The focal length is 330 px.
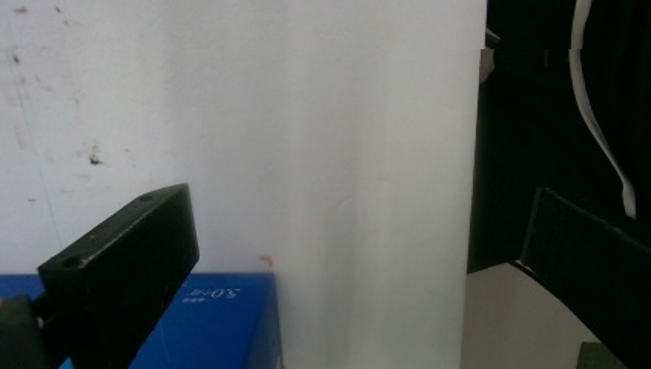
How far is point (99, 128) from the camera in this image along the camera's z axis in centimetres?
22.1

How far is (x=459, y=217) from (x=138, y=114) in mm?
228

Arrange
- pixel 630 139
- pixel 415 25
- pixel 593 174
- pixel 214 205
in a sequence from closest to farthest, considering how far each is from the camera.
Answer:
pixel 415 25
pixel 214 205
pixel 630 139
pixel 593 174

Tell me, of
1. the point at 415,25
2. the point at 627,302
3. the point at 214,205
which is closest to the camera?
the point at 627,302

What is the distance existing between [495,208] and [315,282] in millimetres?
224

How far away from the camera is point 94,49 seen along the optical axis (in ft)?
0.68

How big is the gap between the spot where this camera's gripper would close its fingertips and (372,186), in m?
0.12

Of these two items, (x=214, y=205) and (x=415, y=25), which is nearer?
(x=415, y=25)

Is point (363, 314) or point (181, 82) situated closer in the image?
point (181, 82)

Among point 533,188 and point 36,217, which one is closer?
point 36,217

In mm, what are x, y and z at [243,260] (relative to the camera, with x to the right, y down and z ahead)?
(-60, 55, 244)

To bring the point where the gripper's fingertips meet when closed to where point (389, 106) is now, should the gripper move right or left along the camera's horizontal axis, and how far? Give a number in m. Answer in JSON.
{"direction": "right", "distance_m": 0.031}

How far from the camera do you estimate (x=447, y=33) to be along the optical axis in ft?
0.66

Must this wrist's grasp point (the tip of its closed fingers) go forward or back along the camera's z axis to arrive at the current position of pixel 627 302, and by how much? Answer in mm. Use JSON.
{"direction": "back", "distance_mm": 49}

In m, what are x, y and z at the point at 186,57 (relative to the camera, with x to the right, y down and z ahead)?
(-0.088, -0.080, 0.209)

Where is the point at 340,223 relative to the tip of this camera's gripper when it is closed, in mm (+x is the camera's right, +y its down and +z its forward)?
(1, 20, 122)

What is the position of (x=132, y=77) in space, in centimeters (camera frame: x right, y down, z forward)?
(-12.4, -6.9, 21.2)

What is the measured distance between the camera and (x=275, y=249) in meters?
0.24

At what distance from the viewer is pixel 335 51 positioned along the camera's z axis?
0.677 feet

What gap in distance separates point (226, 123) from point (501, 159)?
0.28m

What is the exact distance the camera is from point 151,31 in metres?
0.20

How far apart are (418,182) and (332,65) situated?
0.312 feet

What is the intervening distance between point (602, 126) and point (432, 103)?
0.20 meters

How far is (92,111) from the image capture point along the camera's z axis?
21.8cm

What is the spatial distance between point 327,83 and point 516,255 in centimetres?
30.8

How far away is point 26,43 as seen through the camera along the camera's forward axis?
0.21 meters

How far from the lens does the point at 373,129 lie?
218 millimetres
